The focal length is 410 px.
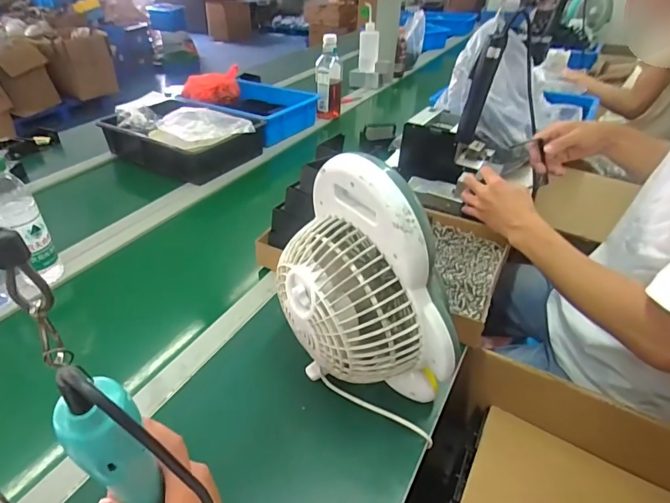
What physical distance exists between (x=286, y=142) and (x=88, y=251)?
659 mm

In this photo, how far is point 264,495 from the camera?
42.3cm

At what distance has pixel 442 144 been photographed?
36.02 inches

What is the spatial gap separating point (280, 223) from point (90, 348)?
19.24 inches

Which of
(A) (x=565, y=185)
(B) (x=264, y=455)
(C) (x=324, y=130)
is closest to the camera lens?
(B) (x=264, y=455)

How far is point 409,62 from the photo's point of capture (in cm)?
193.2

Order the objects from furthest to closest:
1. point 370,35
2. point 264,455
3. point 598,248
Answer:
point 370,35 > point 598,248 > point 264,455

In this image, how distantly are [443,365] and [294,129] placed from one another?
976mm

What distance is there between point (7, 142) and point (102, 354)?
74.2 centimetres

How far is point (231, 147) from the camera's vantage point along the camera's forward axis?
1.042m

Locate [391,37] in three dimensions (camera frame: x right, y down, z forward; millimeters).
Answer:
(221, -863, 1693)

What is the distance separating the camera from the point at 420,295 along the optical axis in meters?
0.427

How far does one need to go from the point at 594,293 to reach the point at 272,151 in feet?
2.845

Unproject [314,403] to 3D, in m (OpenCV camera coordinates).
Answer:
(-0.027, 0.192, 0.523)

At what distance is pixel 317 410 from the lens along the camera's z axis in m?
0.514

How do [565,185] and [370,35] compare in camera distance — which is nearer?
[565,185]

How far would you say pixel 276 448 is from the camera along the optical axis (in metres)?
0.456

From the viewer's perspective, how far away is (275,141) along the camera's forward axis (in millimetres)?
1193

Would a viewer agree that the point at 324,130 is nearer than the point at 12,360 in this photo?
No

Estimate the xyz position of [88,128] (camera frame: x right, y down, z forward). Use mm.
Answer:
(-825, -412, 1306)

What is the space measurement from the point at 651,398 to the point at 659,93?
102.0 cm

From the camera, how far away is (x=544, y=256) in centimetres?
65.4

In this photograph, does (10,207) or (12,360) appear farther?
(12,360)
